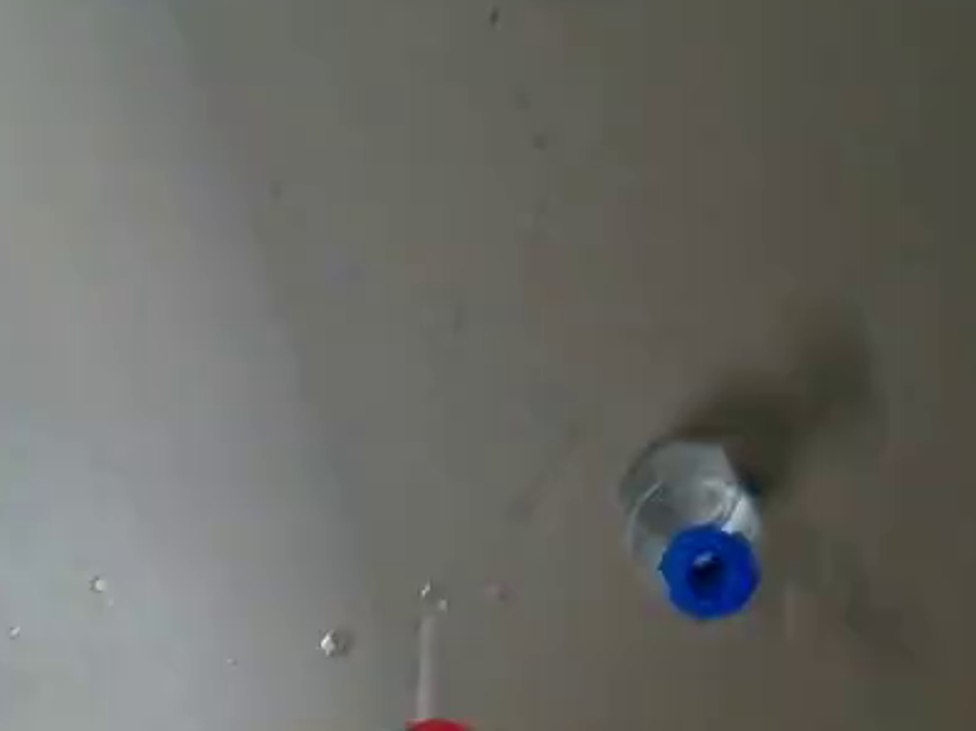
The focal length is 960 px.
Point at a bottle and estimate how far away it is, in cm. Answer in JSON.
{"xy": [690, 505], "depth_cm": 38.5}
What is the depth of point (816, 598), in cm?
46.7
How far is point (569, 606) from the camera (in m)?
0.47
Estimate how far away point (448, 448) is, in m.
0.46
